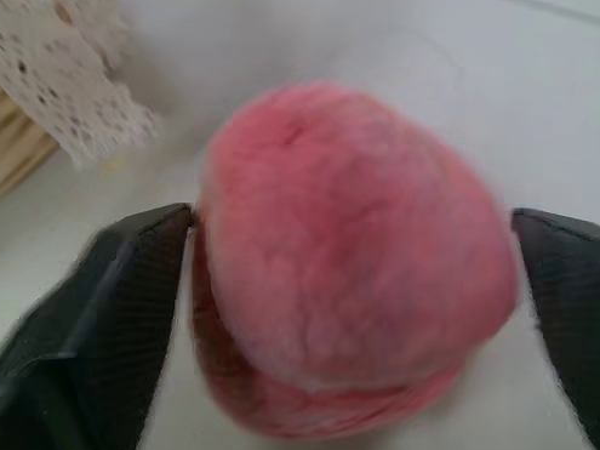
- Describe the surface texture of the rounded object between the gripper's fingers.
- It looks soft and fuzzy, with slight creases, like plush.
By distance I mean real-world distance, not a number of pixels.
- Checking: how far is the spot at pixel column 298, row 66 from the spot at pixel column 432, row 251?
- 11.6cm
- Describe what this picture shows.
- A soft, rounded pink object sits on a pale surface between two dark gripper fingers, with white lace and part of something woven in the top left corner.
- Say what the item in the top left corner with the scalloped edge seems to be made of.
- It seems to be made of lacy fabric.
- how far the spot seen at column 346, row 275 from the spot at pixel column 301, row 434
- 3.4cm
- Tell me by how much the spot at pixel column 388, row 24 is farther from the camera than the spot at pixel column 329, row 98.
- 9.3cm
